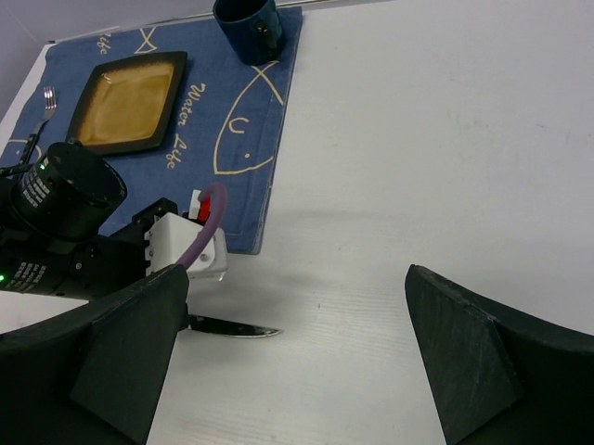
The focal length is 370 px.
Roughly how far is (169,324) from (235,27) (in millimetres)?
485

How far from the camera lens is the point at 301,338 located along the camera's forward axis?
1.248 feet

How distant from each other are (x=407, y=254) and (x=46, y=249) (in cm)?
32.0

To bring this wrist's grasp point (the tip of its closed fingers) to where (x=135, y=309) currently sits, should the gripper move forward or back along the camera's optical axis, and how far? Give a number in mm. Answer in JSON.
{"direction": "back", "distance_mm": 46}

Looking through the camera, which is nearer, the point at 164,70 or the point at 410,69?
the point at 410,69

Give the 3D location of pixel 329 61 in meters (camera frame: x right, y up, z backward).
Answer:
(0.051, 0.232, -0.530)

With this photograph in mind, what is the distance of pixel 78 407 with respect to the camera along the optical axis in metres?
0.077

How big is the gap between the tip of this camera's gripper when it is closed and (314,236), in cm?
27.6

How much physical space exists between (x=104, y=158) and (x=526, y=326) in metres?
0.616

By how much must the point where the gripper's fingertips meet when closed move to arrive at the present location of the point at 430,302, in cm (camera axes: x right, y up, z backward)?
(4.5, -0.6, 2.9)

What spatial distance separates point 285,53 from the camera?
558mm

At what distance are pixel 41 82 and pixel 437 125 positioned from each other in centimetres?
74.3

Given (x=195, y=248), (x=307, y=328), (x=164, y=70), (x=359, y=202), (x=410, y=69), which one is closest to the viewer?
(x=195, y=248)

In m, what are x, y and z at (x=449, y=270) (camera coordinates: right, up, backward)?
(0.158, -0.050, -0.368)

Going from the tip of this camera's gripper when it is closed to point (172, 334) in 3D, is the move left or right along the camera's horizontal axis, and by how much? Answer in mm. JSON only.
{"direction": "left", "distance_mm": 45}

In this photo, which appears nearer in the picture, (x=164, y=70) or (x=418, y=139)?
(x=418, y=139)

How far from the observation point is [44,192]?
216mm

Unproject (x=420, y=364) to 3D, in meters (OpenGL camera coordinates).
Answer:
(0.119, -0.135, -0.340)

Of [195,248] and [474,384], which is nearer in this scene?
[474,384]

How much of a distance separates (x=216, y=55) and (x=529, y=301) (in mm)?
558

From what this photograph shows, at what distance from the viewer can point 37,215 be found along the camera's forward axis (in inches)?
8.65

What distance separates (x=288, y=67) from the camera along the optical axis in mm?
545

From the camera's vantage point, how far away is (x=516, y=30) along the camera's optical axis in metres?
0.463

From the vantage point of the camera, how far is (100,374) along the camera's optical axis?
86 millimetres

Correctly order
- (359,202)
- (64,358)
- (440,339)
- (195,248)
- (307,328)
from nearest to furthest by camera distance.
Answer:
(64,358) → (440,339) → (195,248) → (307,328) → (359,202)

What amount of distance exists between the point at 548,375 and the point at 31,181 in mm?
257

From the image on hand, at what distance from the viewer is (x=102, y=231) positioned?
0.501 meters
